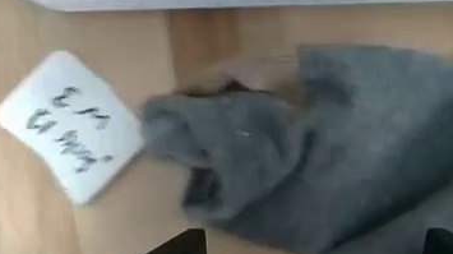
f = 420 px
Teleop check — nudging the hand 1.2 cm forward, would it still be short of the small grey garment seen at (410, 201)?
Yes.
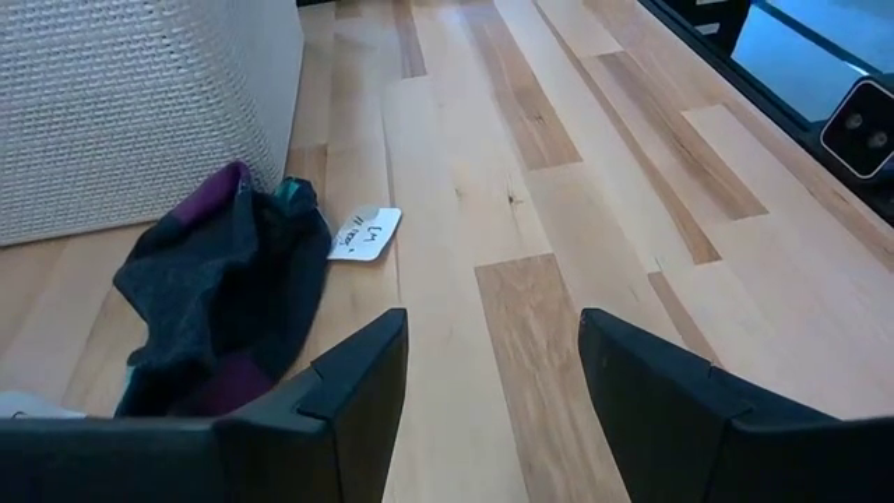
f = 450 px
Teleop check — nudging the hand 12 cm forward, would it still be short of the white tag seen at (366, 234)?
Yes.
